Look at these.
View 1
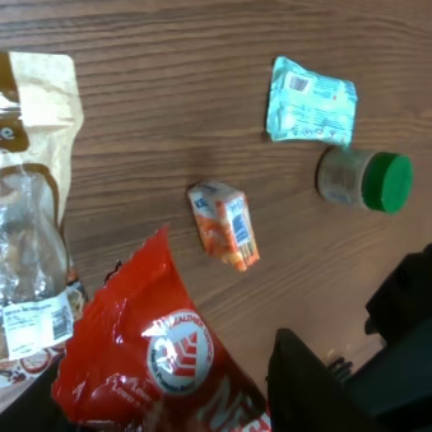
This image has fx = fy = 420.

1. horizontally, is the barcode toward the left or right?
Left
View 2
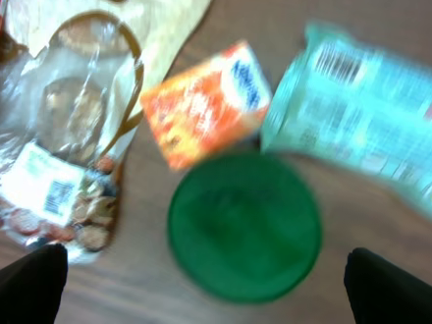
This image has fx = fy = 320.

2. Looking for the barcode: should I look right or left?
Right
